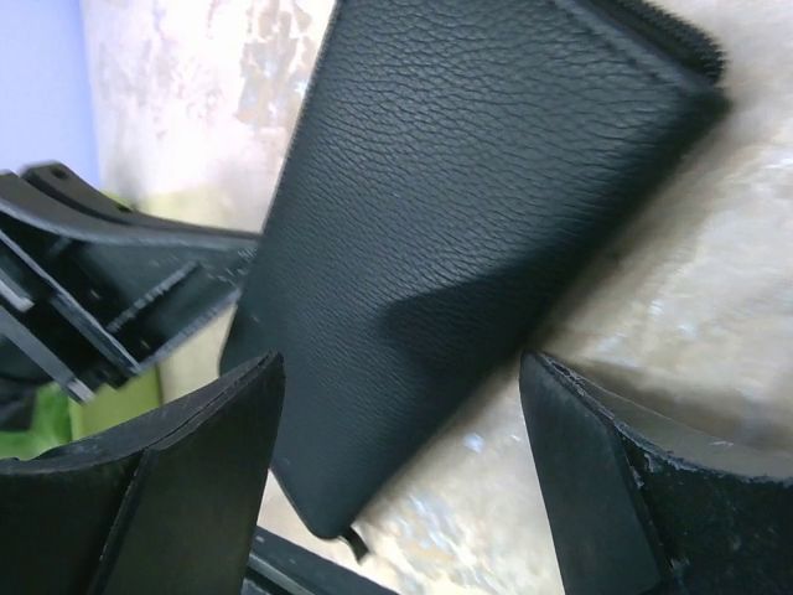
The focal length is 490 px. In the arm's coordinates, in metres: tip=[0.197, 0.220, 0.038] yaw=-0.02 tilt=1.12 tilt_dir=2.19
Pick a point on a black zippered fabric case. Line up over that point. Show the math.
Black zippered fabric case: pixel (480, 139)
Where the gripper would land: (409, 362)
Offset right in the image ≈ 0.035 m
Offset up in the image ≈ 0.060 m
Image right, in the arm's axes = (cos(yaw), sin(yaw)) = (cos(-0.02), sin(-0.02)) = (1.000, -0.020)
Image up, in the arm's axes = (-sin(yaw), cos(yaw)) = (0.020, 1.000)
Move = offset right × image right + offset up × image up = 0.035 × (1.000, -0.020) + 0.060 × (0.020, 1.000) = (0.036, 0.059) m
New position = tip + move = (0.197, 0.220) + (0.036, 0.059) = (0.233, 0.279) m
Length of the move = √(0.036² + 0.059²) = 0.069 m
Lined up before the move (within 0.02 m)? 0.069 ≥ 0.02, so no
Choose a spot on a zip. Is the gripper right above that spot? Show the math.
Zip: pixel (682, 40)
Where the gripper would land: (409, 362)
Offset right in the image ≈ 0.077 m
Offset up in the image ≈ 0.071 m
Image right, in the arm's axes = (cos(yaw), sin(yaw)) = (cos(-0.02), sin(-0.02)) = (1.000, -0.020)
Image up, in the arm's axes = (-sin(yaw), cos(yaw)) = (0.020, 1.000)
Move = offset right × image right + offset up × image up = 0.077 × (1.000, -0.020) + 0.071 × (0.020, 1.000) = (0.078, 0.069) m
New position = tip + move = (0.197, 0.220) + (0.078, 0.069) = (0.275, 0.289) m
Length of the move = √(0.078² + 0.069²) = 0.104 m
Lined up (within 0.02 m)? 0.104 ≥ 0.02, so no
